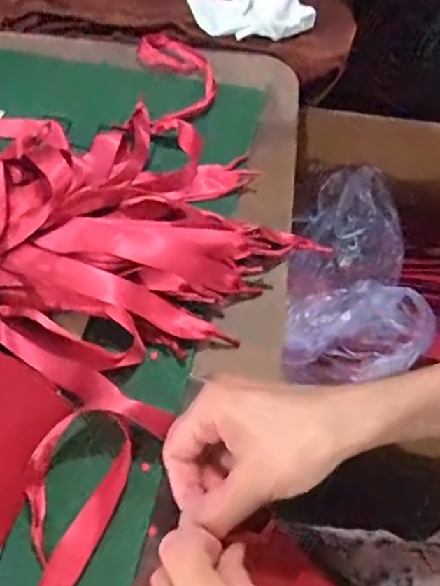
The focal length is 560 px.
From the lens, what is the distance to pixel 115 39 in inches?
22.42

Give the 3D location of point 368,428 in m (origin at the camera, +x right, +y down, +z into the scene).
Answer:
(0.081, 0.074, 0.312)

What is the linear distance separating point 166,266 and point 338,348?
33.2 cm

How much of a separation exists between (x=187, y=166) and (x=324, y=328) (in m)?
0.284

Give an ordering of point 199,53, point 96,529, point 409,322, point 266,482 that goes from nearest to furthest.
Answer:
point 266,482 < point 96,529 < point 199,53 < point 409,322

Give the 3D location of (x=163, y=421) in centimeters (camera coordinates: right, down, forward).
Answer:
(-3.7, 8.4, 36.8)

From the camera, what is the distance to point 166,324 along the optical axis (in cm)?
40.1

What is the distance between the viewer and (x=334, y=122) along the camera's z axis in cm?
66.5

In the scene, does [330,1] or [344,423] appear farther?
[330,1]

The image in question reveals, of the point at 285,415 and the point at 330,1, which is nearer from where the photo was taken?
the point at 285,415

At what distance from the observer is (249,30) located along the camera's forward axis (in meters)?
0.562

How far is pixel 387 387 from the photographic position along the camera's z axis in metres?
0.315

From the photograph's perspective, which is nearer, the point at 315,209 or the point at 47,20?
the point at 47,20

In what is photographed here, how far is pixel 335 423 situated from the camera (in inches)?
12.18

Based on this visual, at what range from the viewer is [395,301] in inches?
25.72

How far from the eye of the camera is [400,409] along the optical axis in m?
0.315

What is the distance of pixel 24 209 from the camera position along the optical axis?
1.349 ft

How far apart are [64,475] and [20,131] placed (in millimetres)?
310

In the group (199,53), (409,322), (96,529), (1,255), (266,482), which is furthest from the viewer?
(409,322)

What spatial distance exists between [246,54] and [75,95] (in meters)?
0.176

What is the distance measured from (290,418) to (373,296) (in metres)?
0.384

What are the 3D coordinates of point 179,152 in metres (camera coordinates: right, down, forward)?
(-0.037, -0.127, 0.499)

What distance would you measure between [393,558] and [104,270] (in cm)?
30.8
